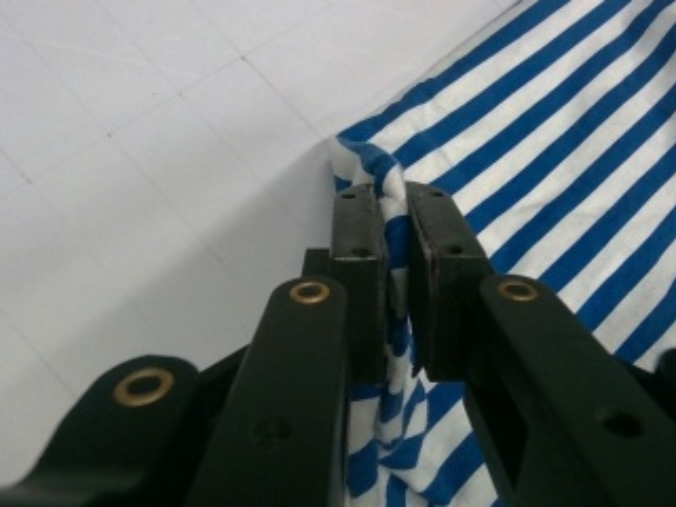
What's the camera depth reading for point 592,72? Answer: 20.9 centimeters
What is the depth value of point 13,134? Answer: 16.3 centimeters
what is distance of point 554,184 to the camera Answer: 18.8 centimeters
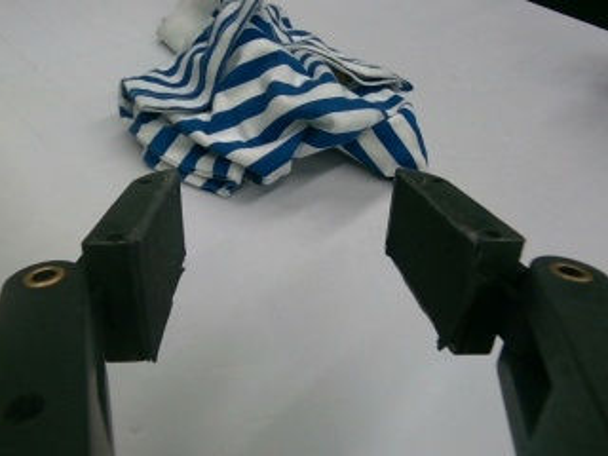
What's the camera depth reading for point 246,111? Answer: 20.9 centimeters
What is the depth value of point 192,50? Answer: 23.2 centimeters
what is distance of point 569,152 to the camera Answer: 30.0 centimeters
